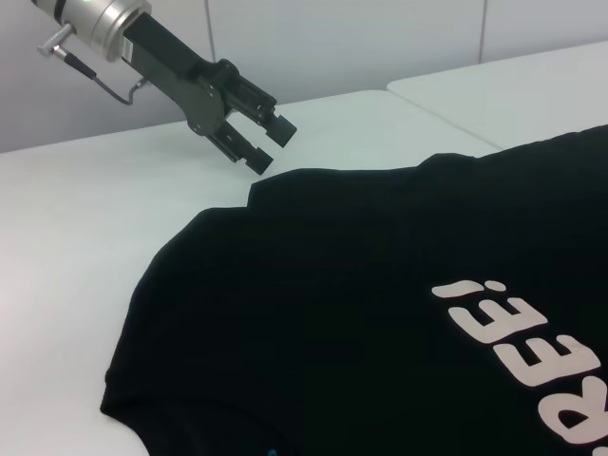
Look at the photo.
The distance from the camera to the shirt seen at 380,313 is 0.370 m.
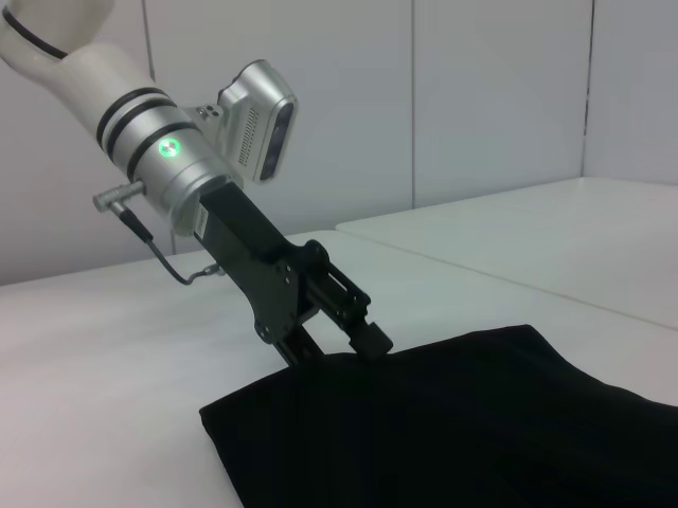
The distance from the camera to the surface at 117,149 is 0.420 m.
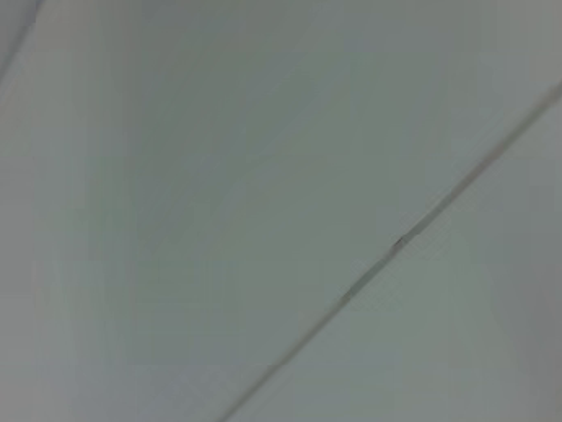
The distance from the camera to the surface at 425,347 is 0.326 m.
